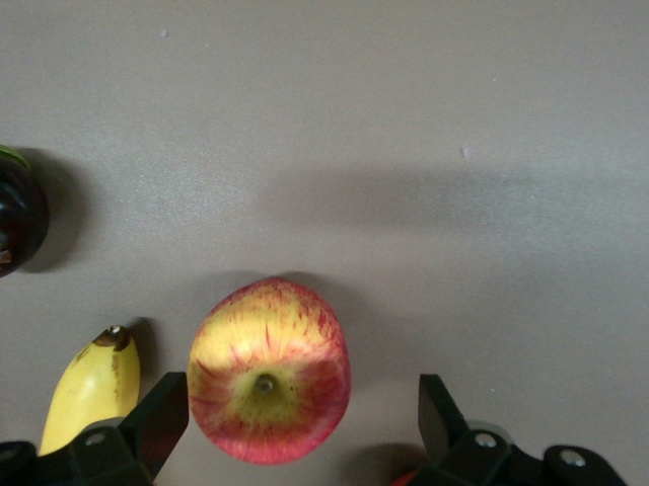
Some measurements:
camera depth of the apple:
0.15 m
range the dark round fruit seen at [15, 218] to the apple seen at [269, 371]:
0.13 m
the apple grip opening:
0.06 m
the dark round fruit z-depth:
0.17 m
